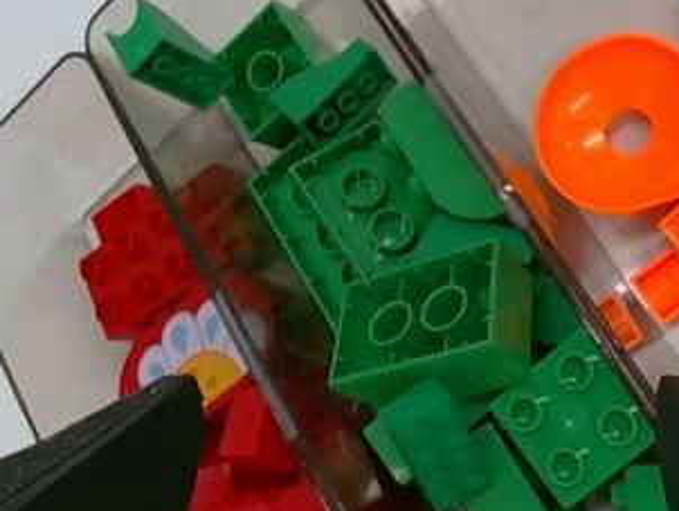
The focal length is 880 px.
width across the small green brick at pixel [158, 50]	0.019 meters
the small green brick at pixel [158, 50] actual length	0.035 meters
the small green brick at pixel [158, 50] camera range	0.250 meters
